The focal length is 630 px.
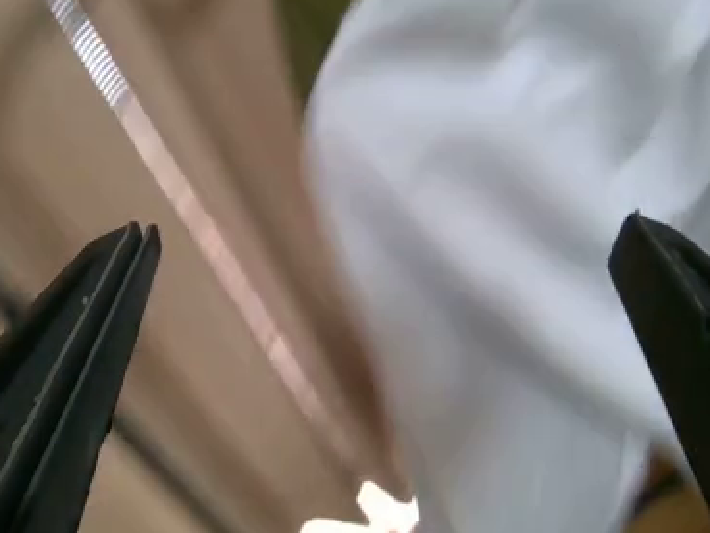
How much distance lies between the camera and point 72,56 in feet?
2.039

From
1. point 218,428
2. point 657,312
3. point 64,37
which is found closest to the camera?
point 657,312

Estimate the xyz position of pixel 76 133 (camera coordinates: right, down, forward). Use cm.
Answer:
(-30.0, -14.3, 66.3)

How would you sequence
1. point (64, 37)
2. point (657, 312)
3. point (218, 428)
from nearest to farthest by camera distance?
point (657, 312), point (64, 37), point (218, 428)

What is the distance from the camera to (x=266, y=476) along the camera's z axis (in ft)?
3.490

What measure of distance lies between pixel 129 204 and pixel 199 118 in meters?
0.135

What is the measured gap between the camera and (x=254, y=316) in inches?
34.01

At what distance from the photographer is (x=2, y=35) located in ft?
1.931

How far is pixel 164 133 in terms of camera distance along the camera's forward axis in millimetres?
679

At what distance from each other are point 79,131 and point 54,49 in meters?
0.088

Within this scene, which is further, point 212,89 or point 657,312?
point 212,89

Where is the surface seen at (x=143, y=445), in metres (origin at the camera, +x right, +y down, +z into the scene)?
(-0.309, 0.262, 0.901)

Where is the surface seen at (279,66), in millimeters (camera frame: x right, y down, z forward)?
(-87, -230, 718)

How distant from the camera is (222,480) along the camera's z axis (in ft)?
3.338

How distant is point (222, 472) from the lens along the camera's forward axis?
3.304ft

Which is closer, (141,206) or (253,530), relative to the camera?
(141,206)

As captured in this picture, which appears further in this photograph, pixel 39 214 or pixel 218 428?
pixel 218 428

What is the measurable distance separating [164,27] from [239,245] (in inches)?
10.78

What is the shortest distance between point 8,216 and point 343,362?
1.705 ft

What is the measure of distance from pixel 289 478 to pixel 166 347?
39.2 centimetres

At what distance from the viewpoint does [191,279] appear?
807 millimetres

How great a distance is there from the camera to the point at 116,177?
0.702m

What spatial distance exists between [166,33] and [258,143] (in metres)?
0.159
